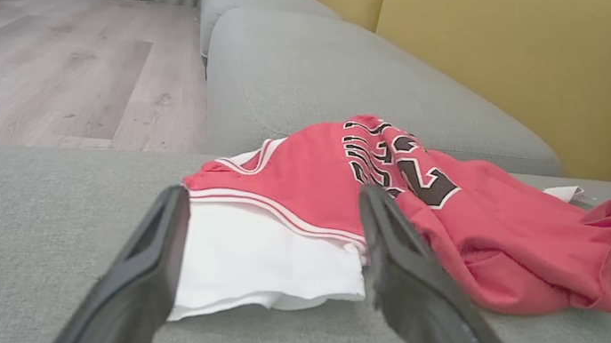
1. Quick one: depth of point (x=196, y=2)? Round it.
approximately 344 centimetres
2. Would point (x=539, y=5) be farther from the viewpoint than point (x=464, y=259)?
yes
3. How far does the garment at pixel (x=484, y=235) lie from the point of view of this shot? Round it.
approximately 29 centimetres
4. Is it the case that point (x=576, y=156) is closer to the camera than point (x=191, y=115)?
yes
